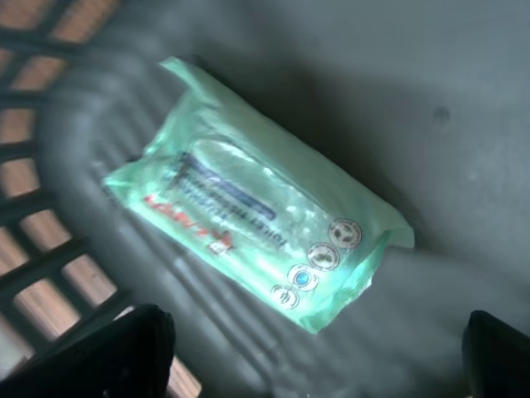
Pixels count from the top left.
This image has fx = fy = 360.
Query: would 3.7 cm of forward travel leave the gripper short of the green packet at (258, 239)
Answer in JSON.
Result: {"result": true}
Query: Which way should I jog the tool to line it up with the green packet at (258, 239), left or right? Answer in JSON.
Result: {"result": "left"}
